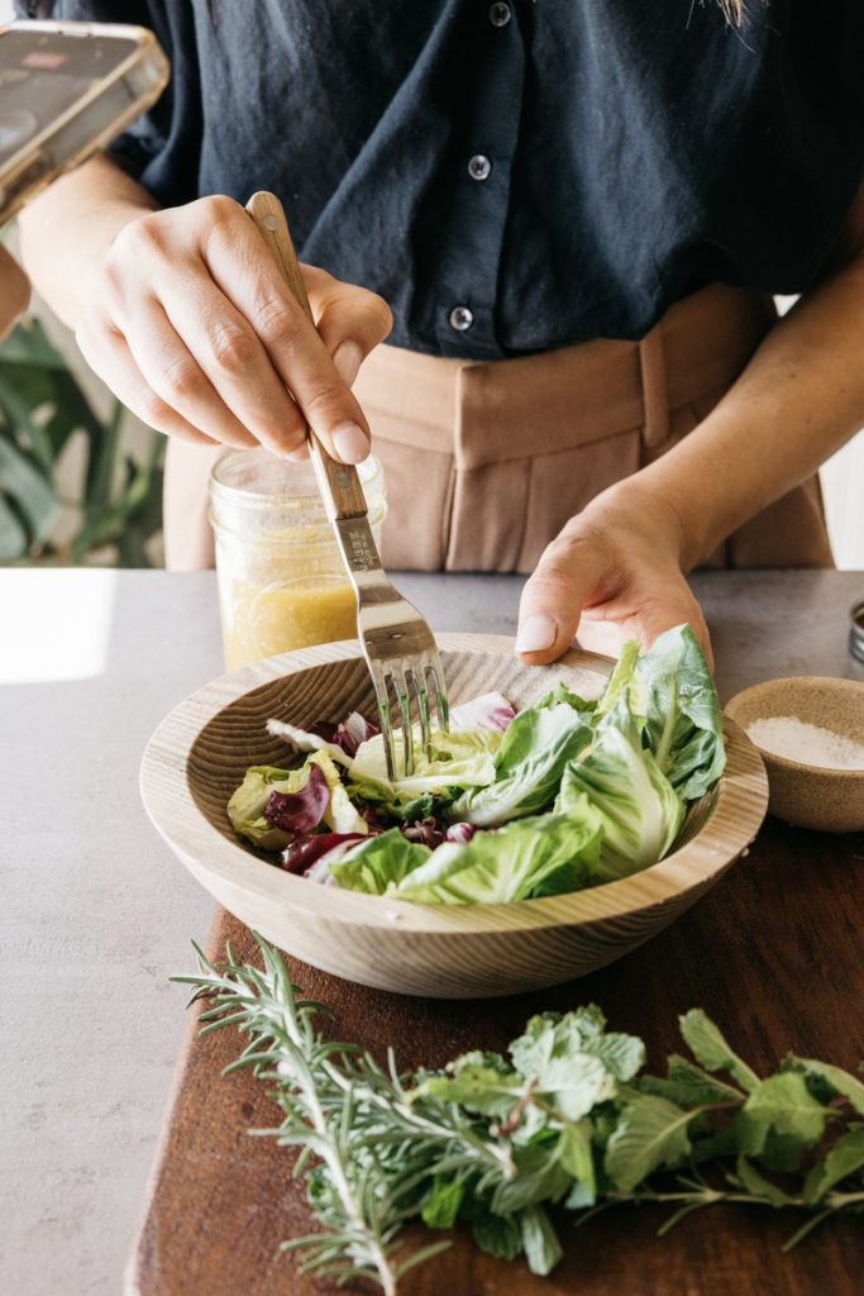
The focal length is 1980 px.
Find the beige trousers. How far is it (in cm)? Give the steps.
Location: (538, 446)
Endpoints: (165, 503), (817, 482)
Apparent span = sqrt((817 - 165)^2 + (503 - 482)^2) = 652 px
Real span: about 35.2 cm
Depth = focal length * real span / apparent span = 1980 * 35.2 / 652 = 106.9 cm
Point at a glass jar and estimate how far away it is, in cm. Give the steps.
Location: (280, 553)
Endpoints: (272, 454), (282, 649)
Apparent span = sqrt((282 - 272)^2 + (649 - 454)^2) = 195 px
Real span: about 8.6 cm
Depth = focal length * real span / apparent span = 1980 * 8.6 / 195 = 87.3 cm
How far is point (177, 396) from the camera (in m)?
0.796
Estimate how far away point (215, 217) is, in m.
0.792
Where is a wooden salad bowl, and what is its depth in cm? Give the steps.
Location: (390, 924)
Endpoints: (142, 778), (706, 887)
Apparent span = sqrt((706 - 142)^2 + (887 - 778)^2) = 574 px
Real span: about 19.2 cm
Depth = focal length * real span / apparent span = 1980 * 19.2 / 574 = 66.2 cm
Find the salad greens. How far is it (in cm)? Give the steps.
Location: (500, 790)
Endpoints: (248, 841), (721, 743)
Apparent span = sqrt((721 - 248)^2 + (841 - 743)^2) = 483 px
Real span: about 17.5 cm
Depth = focal length * real span / apparent span = 1980 * 17.5 / 483 = 71.7 cm
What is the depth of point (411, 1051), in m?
0.668
